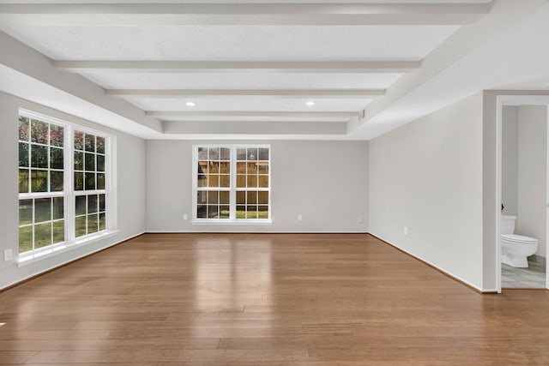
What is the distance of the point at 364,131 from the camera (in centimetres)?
542

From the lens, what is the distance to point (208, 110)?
4848 millimetres

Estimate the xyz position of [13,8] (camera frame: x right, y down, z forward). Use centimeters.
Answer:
(-176, -118, 192)

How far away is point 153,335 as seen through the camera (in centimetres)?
224

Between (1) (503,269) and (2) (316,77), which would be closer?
(2) (316,77)

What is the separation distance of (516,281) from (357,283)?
1940mm

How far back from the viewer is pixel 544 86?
2938 mm

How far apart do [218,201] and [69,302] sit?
13.3 feet

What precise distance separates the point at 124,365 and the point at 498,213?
3.73 m

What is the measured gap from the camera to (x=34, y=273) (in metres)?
3.57

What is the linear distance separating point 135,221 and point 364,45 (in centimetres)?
568

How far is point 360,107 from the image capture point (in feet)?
15.2

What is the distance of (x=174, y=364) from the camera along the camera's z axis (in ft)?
6.22

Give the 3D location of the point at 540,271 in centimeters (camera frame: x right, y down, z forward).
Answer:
(357, 118, 381)

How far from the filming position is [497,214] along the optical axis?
10.1ft

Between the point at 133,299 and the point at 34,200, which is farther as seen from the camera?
the point at 34,200

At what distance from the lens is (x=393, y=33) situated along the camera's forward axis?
2.30 m

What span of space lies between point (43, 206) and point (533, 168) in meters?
7.13

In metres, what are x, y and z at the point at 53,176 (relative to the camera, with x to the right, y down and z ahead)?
(-3.06, -0.10, 3.94)

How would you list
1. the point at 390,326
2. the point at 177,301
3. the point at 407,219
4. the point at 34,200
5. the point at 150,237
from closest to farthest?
the point at 390,326
the point at 177,301
the point at 34,200
the point at 407,219
the point at 150,237

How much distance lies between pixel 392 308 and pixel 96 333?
8.50ft

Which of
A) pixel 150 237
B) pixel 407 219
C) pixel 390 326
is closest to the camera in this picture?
pixel 390 326

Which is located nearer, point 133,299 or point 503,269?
point 133,299
